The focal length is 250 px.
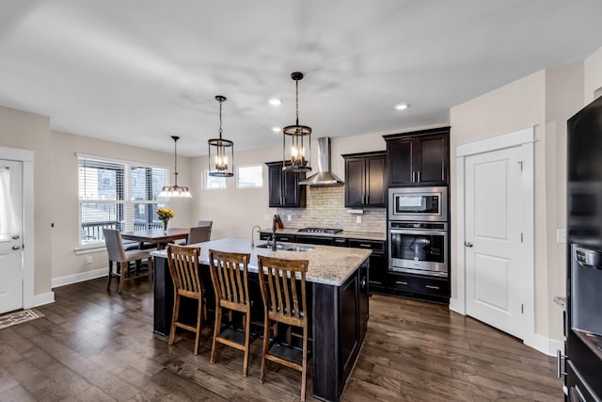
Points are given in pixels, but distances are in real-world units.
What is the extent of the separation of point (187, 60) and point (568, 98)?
3.59 meters

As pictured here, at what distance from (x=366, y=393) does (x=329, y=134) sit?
397 centimetres

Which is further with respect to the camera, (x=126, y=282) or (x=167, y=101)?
(x=126, y=282)

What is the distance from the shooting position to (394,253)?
12.9ft

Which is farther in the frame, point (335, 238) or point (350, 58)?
point (335, 238)

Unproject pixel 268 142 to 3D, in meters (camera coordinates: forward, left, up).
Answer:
(5.44, 0.69, 1.25)

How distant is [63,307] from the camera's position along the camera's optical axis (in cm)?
357

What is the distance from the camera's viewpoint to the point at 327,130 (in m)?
4.57

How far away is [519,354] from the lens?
2473 millimetres

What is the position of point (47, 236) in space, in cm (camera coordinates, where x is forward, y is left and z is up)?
(379, 377, -53)

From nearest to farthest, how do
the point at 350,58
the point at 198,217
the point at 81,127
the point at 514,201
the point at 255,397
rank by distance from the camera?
the point at 255,397, the point at 350,58, the point at 514,201, the point at 81,127, the point at 198,217

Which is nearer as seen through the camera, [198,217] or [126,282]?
[126,282]

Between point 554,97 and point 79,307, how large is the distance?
20.3ft

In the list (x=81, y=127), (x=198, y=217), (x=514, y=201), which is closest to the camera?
(x=514, y=201)

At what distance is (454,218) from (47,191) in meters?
5.89

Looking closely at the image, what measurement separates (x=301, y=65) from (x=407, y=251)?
2979mm

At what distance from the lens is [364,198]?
4504mm

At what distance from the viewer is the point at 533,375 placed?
217 centimetres

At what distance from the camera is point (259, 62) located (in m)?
2.34

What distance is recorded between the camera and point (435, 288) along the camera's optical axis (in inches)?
144

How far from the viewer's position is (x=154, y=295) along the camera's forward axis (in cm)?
286

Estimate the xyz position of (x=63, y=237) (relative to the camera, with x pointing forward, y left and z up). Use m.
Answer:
(4.53, 4.23, -0.65)

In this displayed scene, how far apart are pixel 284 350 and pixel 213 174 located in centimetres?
200
